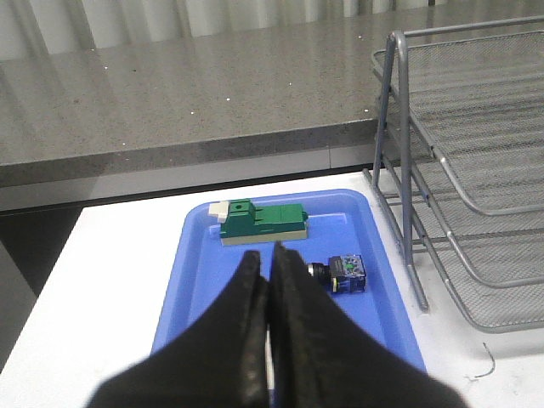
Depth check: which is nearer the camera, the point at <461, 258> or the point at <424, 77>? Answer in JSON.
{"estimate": "point at <461, 258>"}
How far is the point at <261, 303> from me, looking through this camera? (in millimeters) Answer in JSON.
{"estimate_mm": 102}
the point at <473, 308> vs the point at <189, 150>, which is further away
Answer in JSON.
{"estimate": "point at <189, 150>"}
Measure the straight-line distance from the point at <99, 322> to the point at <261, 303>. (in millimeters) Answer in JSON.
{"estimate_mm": 461}
